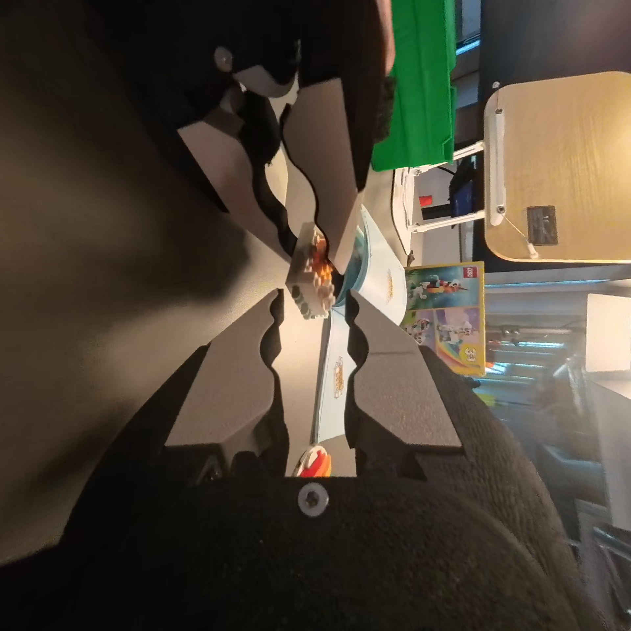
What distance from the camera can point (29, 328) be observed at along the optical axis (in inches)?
3.31

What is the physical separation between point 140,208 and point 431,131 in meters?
0.339

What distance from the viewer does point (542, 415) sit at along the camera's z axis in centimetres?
483.1

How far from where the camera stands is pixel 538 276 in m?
4.324

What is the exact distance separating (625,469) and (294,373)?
546.8cm

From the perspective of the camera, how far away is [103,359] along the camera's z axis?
0.101 m

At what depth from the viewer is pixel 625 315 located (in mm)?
576

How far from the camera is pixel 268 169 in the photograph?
0.184 meters

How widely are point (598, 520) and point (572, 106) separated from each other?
19.454 ft

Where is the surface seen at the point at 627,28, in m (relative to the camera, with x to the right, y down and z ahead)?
(1.051, -0.969, 0.892)

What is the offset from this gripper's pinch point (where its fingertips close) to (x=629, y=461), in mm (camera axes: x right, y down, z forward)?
(4050, 1902, 3261)

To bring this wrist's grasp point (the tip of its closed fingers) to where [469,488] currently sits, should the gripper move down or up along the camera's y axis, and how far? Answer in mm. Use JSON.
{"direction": "down", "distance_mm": 50}

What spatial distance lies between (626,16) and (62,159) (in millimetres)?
1647

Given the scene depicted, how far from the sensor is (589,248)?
0.416 m

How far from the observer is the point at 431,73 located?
10.66 inches

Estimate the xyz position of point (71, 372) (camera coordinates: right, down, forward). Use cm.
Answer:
(-8.6, 2.0, 9.3)

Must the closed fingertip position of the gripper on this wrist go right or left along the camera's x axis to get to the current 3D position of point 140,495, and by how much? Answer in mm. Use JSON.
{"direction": "left", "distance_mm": 36}

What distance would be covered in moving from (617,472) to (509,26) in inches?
200.02

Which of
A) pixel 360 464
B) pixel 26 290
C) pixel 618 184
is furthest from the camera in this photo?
pixel 618 184

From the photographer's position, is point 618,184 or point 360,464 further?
point 618,184

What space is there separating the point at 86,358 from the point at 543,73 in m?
1.672

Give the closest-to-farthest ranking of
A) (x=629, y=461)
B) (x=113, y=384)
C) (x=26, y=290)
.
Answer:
(x=26, y=290), (x=113, y=384), (x=629, y=461)

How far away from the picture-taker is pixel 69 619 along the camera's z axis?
0.038 m

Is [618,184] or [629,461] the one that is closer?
[618,184]

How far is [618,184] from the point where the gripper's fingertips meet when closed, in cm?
58.7

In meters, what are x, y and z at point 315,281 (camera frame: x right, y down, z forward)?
(0.000, -0.018, 0.140)

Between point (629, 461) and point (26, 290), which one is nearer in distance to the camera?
point (26, 290)
